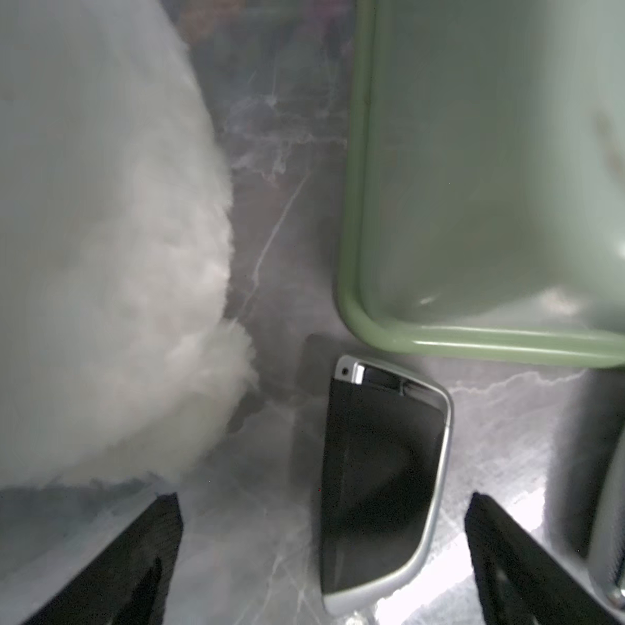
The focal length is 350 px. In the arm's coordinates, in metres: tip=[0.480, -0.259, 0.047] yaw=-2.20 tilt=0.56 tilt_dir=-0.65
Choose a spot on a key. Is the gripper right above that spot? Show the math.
Key: pixel (380, 487)
Going straight down, the gripper lands at: (330, 491)
Gap right in the picture ≈ 0.015 m
Gap up in the picture ≈ 0.001 m
Picture right, in the arm's axes = (cos(yaw), sin(yaw)) = (cos(-2.20), sin(-2.20)) = (-0.589, -0.808)
Picture up, in the arm's axes = (-sin(yaw), cos(yaw)) = (0.808, -0.589)
Move = gap right × picture right + gap up × picture up = 0.015 × (-0.589, -0.808) + 0.001 × (0.808, -0.589) = (-0.008, -0.013) m
Target = tip + move = (0.480, -0.259) + (-0.008, -0.013) = (0.472, -0.272) m
Distance to move = √((-0.008)² + (-0.013)²) = 0.015 m
Lined up (within 0.02 m)? 0.015 < 0.02, so yes
